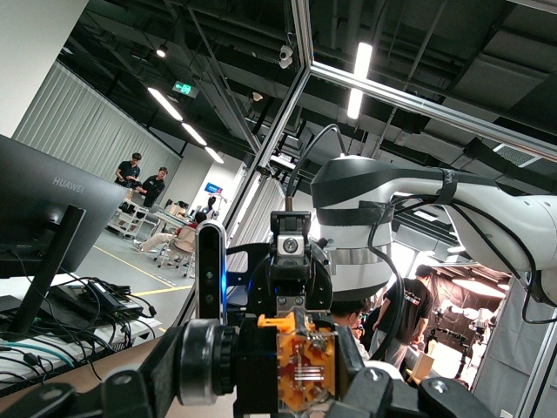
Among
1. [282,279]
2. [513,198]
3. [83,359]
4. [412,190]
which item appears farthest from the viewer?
[83,359]

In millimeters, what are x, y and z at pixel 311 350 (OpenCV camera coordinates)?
(12, 55, 135)

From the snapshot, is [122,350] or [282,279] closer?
[282,279]

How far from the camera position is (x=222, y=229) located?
0.717ft

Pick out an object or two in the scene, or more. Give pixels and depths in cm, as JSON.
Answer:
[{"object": "switch", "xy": [306, 367], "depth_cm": 13.4}]

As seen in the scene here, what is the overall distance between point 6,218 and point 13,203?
0.119ft

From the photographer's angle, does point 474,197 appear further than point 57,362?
No

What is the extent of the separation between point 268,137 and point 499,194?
93.3cm

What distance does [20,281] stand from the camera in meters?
1.039

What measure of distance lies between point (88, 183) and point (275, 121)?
0.694 metres

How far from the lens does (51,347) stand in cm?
81.2

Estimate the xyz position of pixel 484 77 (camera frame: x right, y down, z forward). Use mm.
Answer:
(1696, -1126, 2791)

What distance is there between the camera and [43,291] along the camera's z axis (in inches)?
32.18

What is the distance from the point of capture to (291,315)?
148mm

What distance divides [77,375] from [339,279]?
703 mm

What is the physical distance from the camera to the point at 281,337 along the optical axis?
0.444 ft

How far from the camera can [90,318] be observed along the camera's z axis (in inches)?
38.26

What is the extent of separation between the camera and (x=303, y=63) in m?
1.283
